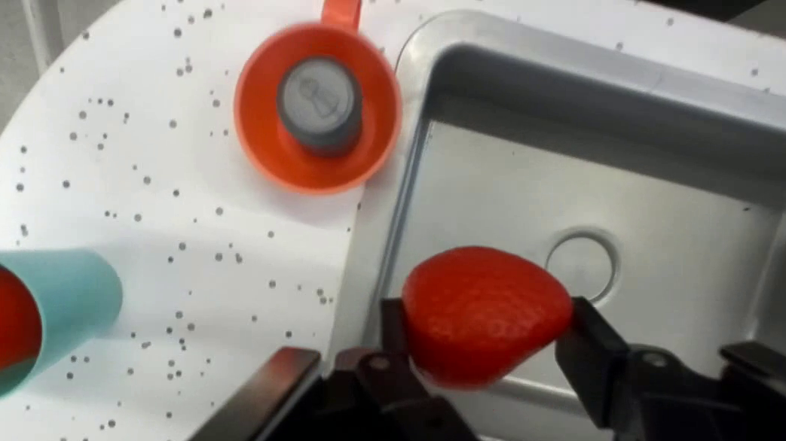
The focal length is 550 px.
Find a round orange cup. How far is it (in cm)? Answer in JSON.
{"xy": [304, 171], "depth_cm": 21.0}
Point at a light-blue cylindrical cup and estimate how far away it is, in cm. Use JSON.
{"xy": [69, 279], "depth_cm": 20.9}
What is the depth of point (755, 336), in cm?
29.3
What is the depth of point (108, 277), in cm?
23.8
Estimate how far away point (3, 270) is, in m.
0.192
